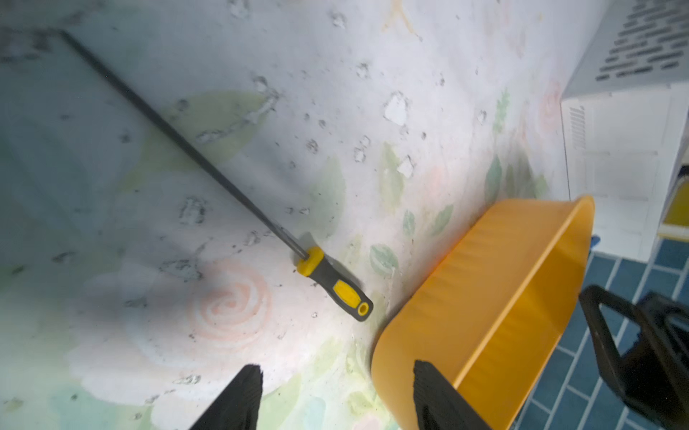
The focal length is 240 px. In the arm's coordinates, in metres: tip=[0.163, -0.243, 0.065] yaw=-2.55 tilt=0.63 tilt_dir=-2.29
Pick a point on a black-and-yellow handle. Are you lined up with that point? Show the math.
Black-and-yellow handle: pixel (314, 267)
Going straight down, the gripper lands at: (285, 296)
Error right in the picture: about 0.013 m
Error up in the picture: about 0.018 m
Picture right, in the arm's axes = (cos(yaw), sin(yaw)) = (cos(-2.55), sin(-2.55)) = (-0.830, -0.558)
Picture up, in the arm's axes = (-sin(yaw), cos(yaw)) = (0.558, -0.830)
Move = error right * picture right + error up * picture up = 0.013 * (-0.830, -0.558) + 0.018 * (0.558, -0.830) = (-0.001, -0.022) m
Goal = tip + move = (0.163, -0.243) + (-0.001, -0.022) = (0.162, -0.265) m
Distance to move = sqrt((-0.001)^2 + (-0.022)^2) = 0.022 m
Lined up (within 0.02 m)? 0.022 >= 0.02, so no
